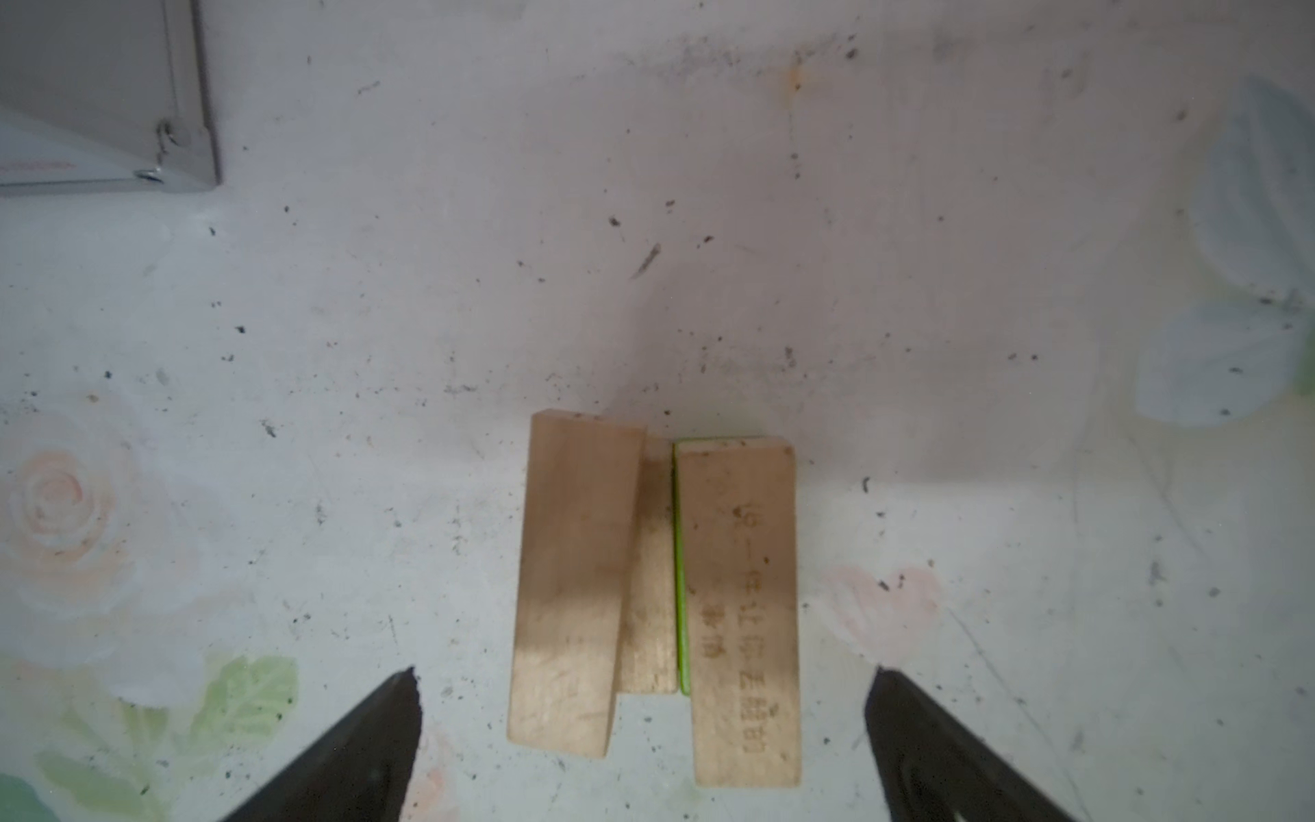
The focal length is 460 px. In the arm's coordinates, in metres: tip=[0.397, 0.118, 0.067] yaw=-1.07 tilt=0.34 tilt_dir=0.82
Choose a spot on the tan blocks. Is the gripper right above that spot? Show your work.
Tan blocks: at (577, 583)
Going straight down, the gripper lands at: (650, 628)
Gap right in the picture ≈ -0.015 m
Gap up in the picture ≈ 0.018 m
Picture right, in the arm's axes = (cos(yaw), sin(yaw)) = (cos(-1.07), sin(-1.07)) = (0.480, -0.877)
Picture up, in the arm's axes = (-sin(yaw), cos(yaw)) = (0.877, 0.480)
Move = gap right × picture right + gap up × picture up = -0.015 × (0.480, -0.877) + 0.018 × (0.877, 0.480) = (0.009, 0.022) m
New position = tip + move = (0.397, 0.118) + (0.009, 0.022) = (0.406, 0.140) m
Length of the move = √(0.009² + 0.022²) = 0.024 m
Lined up (within 0.02 m)? 0.024 ≥ 0.02, so no
